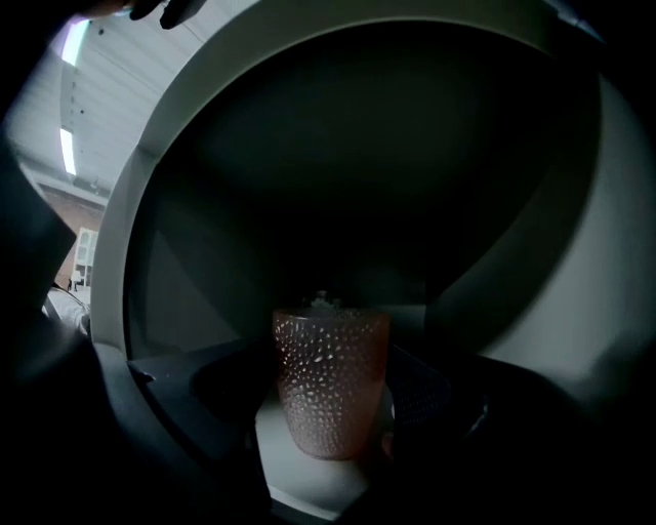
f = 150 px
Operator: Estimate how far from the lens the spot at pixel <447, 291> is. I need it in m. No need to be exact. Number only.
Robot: 0.21
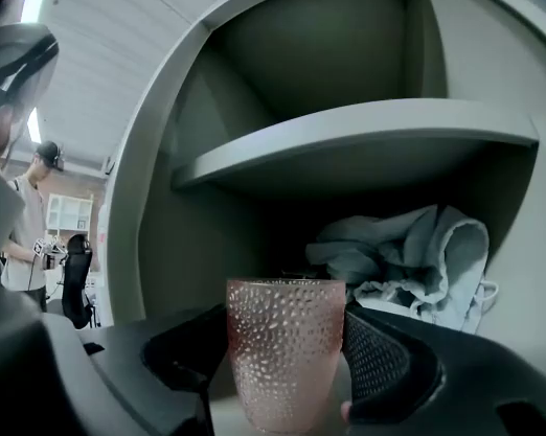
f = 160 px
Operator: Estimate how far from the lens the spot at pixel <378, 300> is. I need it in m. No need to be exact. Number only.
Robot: 0.13
